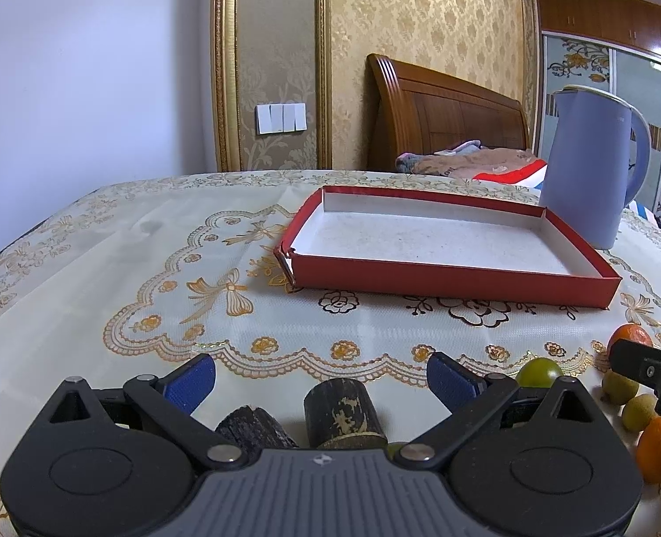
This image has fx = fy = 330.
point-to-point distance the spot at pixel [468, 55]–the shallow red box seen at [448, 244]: 188 cm.
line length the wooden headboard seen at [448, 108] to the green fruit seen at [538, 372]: 159 cm.
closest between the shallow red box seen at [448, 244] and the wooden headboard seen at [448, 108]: The shallow red box.
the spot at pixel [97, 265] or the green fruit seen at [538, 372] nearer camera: The green fruit seen at [538, 372].
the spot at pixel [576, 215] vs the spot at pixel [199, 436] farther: The spot at pixel [576, 215].
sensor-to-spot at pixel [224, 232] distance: 38 cm.
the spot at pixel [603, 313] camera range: 24 cm.
